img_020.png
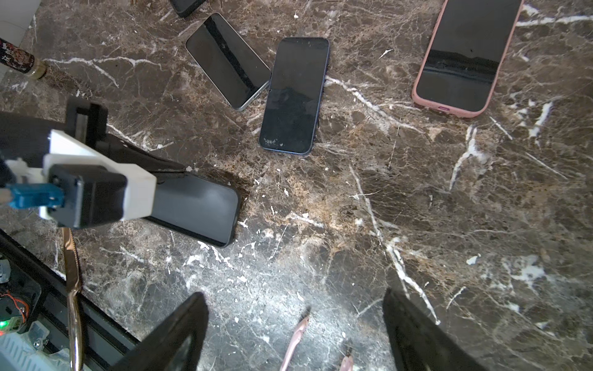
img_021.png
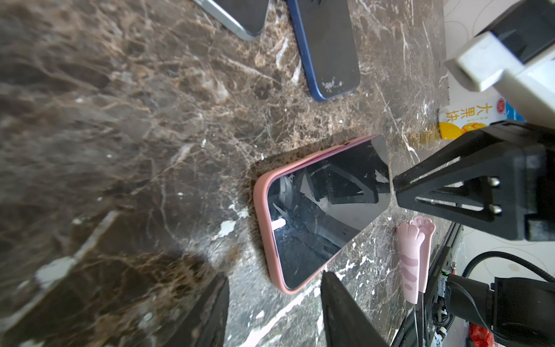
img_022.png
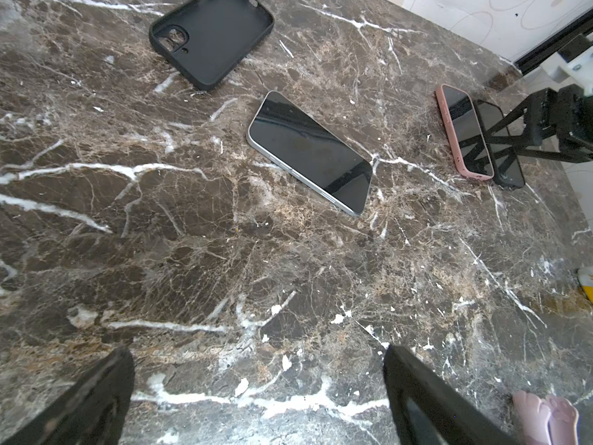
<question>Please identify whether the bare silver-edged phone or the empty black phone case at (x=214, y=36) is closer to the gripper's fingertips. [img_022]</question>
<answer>The bare silver-edged phone.</answer>
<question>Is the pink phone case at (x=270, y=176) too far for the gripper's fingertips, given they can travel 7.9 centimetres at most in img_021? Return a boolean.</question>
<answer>False</answer>
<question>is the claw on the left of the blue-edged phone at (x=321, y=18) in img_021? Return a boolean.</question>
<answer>True</answer>
